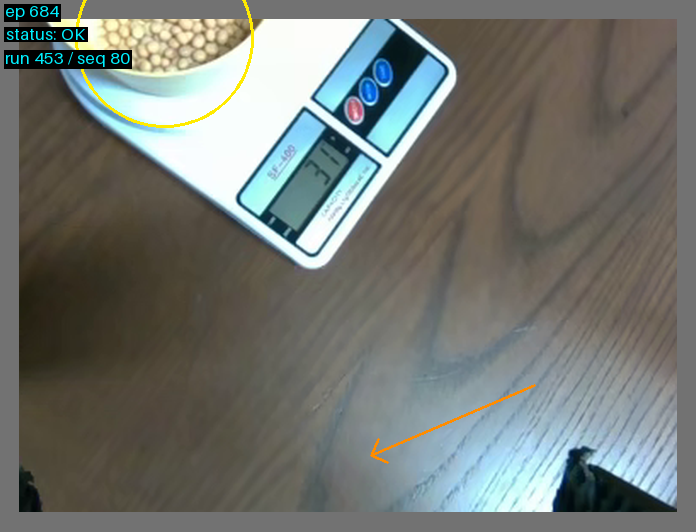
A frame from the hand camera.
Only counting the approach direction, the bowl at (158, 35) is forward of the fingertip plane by 23.9 cm.
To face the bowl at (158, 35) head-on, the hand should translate 7.1 cm left and 7.0 cm up.
